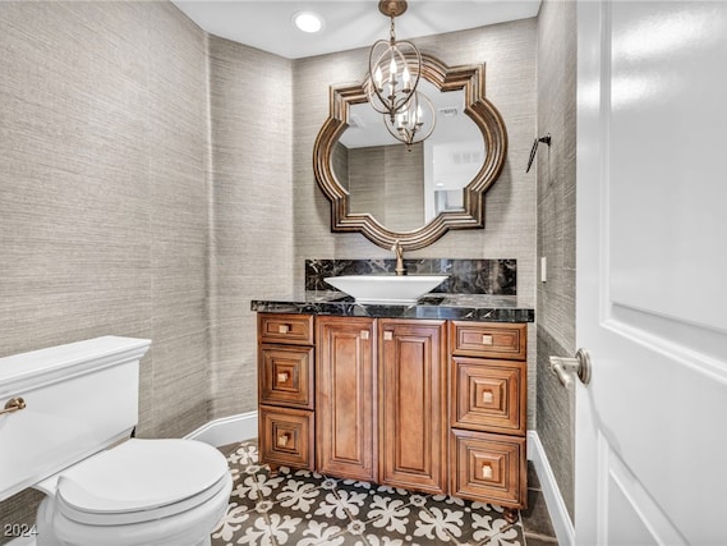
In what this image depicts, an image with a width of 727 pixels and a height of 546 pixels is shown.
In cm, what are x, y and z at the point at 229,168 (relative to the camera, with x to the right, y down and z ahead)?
(-80, -63, 234)

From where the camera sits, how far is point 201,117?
227 centimetres

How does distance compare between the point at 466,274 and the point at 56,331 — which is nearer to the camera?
the point at 56,331

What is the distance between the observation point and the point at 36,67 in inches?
56.5

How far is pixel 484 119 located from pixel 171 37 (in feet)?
5.67

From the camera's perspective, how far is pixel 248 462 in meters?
2.17

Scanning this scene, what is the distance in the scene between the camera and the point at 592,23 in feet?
2.19

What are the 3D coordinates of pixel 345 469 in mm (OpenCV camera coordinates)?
(-82, 925, 1819)

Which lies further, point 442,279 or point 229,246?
point 229,246

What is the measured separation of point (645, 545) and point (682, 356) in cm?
28

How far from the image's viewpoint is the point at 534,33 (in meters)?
2.06

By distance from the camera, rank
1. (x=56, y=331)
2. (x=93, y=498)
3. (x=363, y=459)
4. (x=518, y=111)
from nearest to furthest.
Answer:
(x=93, y=498) < (x=56, y=331) < (x=363, y=459) < (x=518, y=111)

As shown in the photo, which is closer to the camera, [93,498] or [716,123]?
[716,123]

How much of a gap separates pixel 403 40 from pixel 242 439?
2577 mm

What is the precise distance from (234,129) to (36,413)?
5.69 feet

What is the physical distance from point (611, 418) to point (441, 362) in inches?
43.3

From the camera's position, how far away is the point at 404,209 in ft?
7.48

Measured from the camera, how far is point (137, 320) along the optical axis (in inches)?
73.4

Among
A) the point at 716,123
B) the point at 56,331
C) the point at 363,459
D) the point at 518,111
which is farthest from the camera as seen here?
the point at 518,111

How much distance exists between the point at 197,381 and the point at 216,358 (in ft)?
0.54

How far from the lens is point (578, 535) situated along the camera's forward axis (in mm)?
749

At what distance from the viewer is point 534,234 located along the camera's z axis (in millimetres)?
2104

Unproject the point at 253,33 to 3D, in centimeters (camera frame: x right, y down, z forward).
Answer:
(-63, -138, 224)
